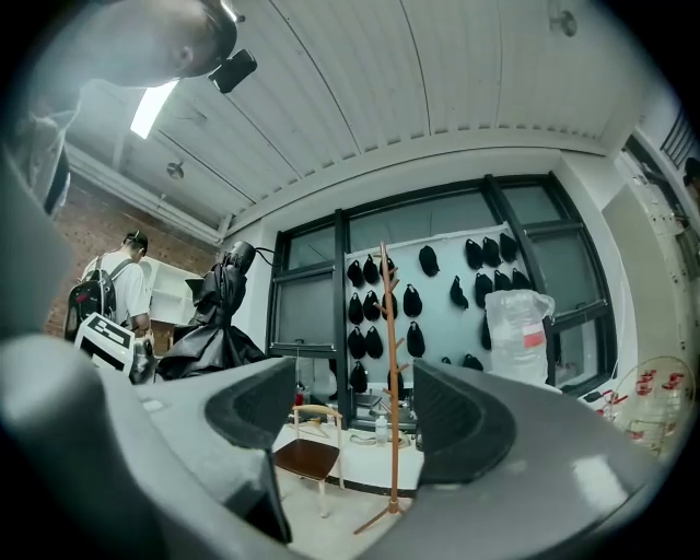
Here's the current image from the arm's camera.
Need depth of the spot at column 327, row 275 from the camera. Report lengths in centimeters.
167.0 centimeters
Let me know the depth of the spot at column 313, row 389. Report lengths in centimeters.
158.2 centimeters
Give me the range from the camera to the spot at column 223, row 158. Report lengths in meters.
1.246 meters
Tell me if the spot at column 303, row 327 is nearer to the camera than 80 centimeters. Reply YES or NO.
NO
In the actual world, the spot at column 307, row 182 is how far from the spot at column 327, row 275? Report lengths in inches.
42.2 inches
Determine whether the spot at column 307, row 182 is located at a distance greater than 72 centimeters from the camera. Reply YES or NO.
YES
